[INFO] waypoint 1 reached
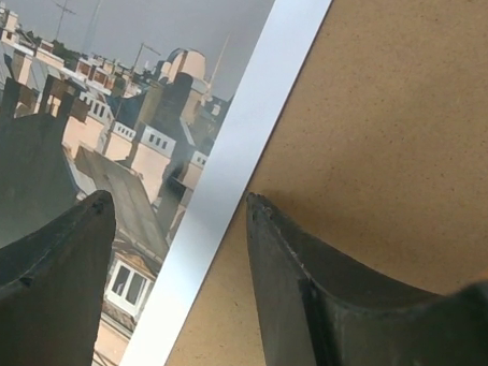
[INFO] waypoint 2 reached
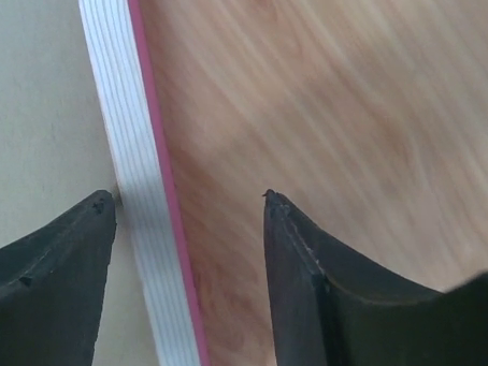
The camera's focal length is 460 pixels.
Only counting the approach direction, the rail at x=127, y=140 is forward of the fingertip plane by 2 centimetres.
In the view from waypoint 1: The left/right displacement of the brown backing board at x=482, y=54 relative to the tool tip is 8 centimetres to the right.
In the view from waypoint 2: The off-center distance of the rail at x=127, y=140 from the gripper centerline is 2 centimetres to the left.
